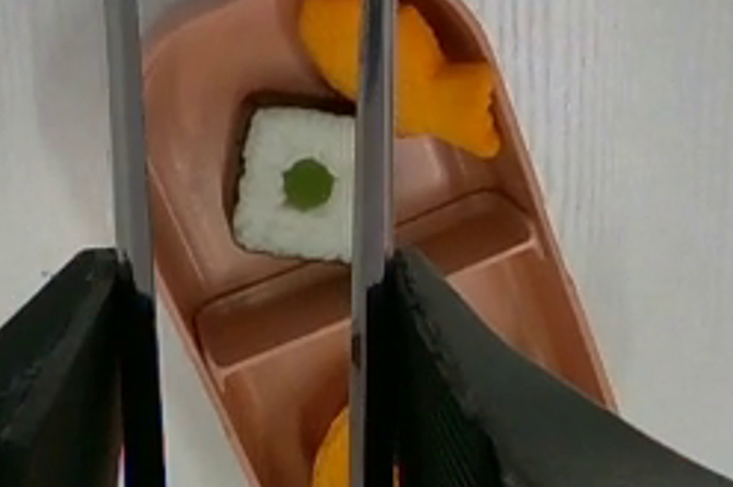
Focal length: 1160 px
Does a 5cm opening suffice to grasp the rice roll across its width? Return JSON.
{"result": true}
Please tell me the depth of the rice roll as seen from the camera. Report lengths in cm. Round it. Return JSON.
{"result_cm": 31}
